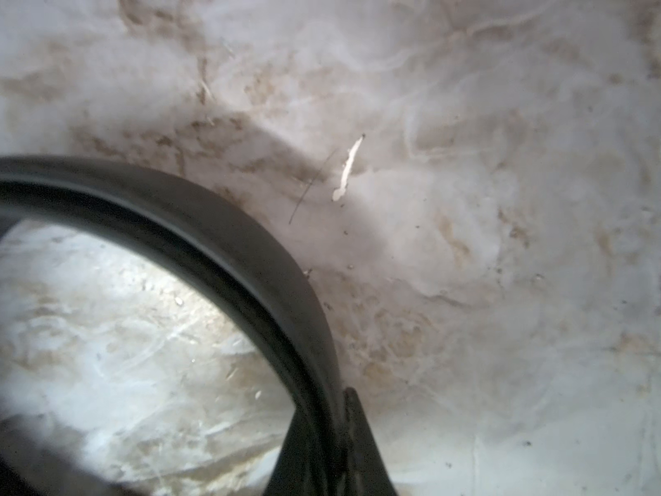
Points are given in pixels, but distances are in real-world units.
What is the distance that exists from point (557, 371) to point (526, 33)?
0.107 m

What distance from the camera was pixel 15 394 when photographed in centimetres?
9.1

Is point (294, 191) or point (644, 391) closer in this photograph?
point (294, 191)

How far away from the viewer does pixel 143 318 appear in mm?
89

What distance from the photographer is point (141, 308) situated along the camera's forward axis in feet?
0.288

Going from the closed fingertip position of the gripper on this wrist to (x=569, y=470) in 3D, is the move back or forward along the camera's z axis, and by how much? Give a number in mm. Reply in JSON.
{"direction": "forward", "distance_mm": 20}

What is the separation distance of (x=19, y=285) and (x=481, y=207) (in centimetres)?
14.4

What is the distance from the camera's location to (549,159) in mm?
87

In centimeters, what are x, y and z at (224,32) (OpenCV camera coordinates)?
(-2.8, -5.4, 7.3)

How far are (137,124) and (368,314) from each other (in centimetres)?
8.7

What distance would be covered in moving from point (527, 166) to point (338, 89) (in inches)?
2.46

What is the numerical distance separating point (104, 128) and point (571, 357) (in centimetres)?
16.9

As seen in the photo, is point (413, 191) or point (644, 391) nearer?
point (413, 191)

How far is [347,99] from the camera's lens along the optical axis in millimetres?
79

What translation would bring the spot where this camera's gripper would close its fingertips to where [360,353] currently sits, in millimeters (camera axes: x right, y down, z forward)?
(10, -16, 1)

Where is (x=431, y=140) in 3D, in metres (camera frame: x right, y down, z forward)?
(0.030, -0.030, 0.083)

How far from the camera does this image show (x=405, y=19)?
0.076 m

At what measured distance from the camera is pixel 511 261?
0.307ft

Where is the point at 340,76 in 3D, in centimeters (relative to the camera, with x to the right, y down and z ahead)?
(0.3, -4.5, 7.8)

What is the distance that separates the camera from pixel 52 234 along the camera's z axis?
0.081 metres

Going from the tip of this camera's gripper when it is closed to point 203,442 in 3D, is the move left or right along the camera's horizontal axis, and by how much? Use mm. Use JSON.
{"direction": "left", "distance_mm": 46}

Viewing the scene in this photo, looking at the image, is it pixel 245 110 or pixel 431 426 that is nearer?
pixel 245 110

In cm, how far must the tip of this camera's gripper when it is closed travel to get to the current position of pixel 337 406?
2.5

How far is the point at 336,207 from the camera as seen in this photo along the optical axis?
3.36 inches
